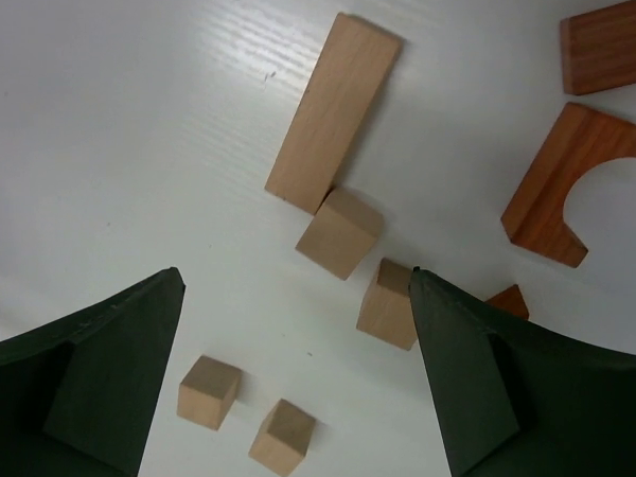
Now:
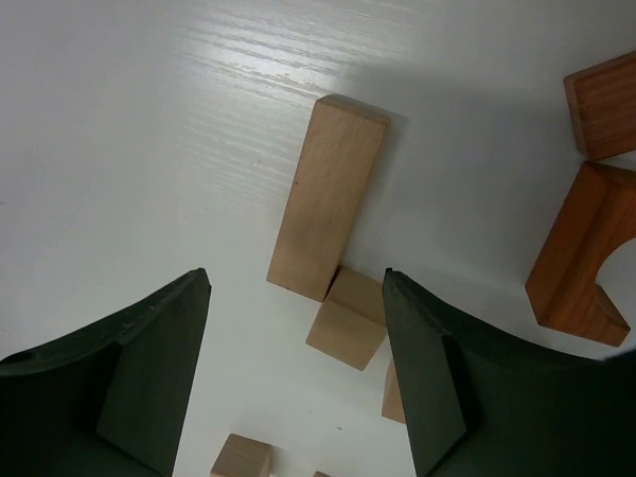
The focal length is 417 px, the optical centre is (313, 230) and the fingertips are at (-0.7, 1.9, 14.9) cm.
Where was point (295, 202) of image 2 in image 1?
[304, 111]
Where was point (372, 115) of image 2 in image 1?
[387, 33]
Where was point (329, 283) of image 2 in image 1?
[322, 198]
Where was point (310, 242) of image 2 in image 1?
[311, 154]
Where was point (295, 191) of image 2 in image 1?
[305, 100]
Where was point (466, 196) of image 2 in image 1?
[461, 125]
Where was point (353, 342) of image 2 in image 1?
[340, 253]
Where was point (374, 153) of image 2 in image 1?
[385, 67]
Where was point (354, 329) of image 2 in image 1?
[343, 237]
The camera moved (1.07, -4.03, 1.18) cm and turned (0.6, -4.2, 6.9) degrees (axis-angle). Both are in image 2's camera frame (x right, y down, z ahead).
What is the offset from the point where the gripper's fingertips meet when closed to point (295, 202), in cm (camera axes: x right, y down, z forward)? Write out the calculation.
In image 1: (304, 111)
Lens distortion: small
Corrected for the turn = (304, 111) rotated by (-0.6, 4.2, -6.9) degrees = (321, 116)
Parallax in y = 116 - 202 = -86 px
Pixels from centre = 116 - 230 = -114 px
Depth = (focal length × move down - pixels from centre × move ahead) / parallax = (417 × (-4.03) - (-114) × 1.18) / (-86) = (-1680.51 - (-134.52)) / (-86) = -1545.99 / (-86) = 18.0 cm
Right of the camera = (x - centre x) × depth / focal length = (295 - 313) × 18.0 / 417 = -0.8 cm
Down from the camera = (y - centre y) × depth / focal length = (202 - 230) × 18.0 / 417 = -1.2 cm
Offset = (right, down, depth) - fingertips = (-0.8, -1.2, 18.0) - (-0.7, 1.9, 14.9) = (-0.1, -3.1, 3.1) cm
Between the fingers? no
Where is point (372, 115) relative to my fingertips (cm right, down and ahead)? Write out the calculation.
In image 1: (387, 33)
Lens distortion: small
Corrected for the turn = (387, 33) rotated by (-0.6, 4.2, -6.9) degrees = (394, 26)
Parallax in y = 26 - 115 = -89 px
Pixels from centre = 26 - 230 = -204 px
Depth = (focal length × move down - pixels from centre × move ahead) / parallax = (417 × (-4.03) - (-204) × 1.18) / (-89) = (-1680.51 - (-240.72)) / (-89) = -1439.79 / (-89) = 16.2 cm
Right of the camera = (x - centre x) × depth / focal length = (372 - 313) × 16.2 / 417 = 2.3 cm
Down from the camera = (y - centre y) × depth / focal length = (115 - 230) × 16.2 / 417 = -4.5 cm
Offset = (right, down, depth) - fingertips = (2.3, -4.5, 16.2) - (-0.7, 1.9, 14.9) = (3.0, -6.4, 1.3) cm
Between the fingers? no
